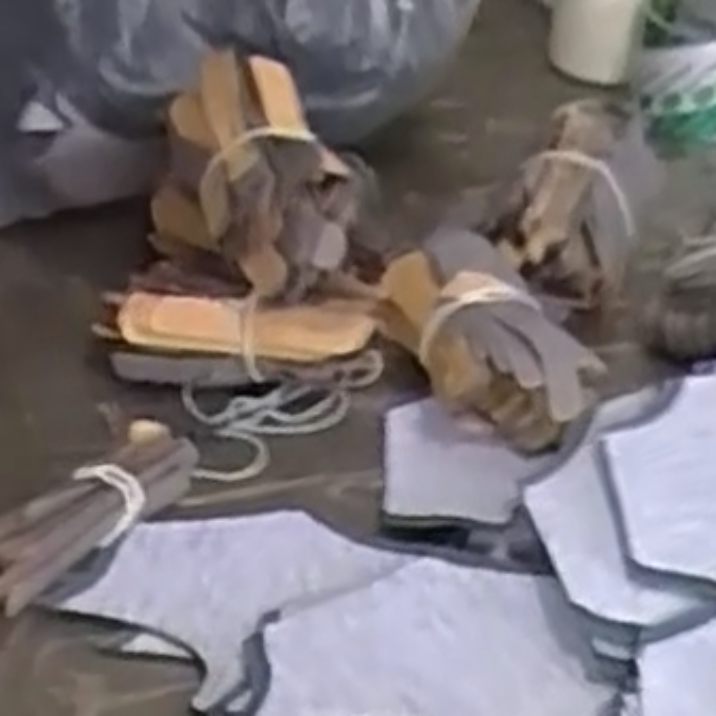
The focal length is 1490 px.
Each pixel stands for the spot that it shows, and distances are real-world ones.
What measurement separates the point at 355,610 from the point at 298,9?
292 mm

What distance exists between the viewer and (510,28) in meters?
0.95

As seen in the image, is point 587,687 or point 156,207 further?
point 156,207

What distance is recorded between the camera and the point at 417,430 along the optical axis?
60.6cm

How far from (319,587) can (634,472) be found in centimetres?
11.8

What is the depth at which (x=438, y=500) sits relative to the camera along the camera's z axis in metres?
0.56

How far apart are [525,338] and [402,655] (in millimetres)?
154

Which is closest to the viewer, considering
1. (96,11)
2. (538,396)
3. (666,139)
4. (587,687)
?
(587,687)

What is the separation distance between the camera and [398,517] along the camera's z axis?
1.834 ft

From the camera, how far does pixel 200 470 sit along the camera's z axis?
57.3 cm

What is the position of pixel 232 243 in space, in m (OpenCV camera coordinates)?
(-0.050, -0.045, 0.590)

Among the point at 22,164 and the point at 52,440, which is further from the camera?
the point at 22,164

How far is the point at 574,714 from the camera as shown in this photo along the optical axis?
46.0cm

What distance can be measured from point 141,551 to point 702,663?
202 mm

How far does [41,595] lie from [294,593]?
0.287 ft

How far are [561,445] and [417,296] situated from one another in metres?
0.11

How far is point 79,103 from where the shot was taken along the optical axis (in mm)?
662

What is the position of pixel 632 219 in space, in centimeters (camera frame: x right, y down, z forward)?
(12.8, -6.5, 69.8)

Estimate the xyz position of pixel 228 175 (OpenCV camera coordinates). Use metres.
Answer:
(-0.052, -0.073, 0.594)

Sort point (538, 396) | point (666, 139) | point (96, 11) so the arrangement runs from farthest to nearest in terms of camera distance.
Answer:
point (666, 139), point (96, 11), point (538, 396)

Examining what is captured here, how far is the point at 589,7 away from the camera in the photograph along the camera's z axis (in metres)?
0.86

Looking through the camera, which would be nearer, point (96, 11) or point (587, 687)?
point (587, 687)

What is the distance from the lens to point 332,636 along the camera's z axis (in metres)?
0.50
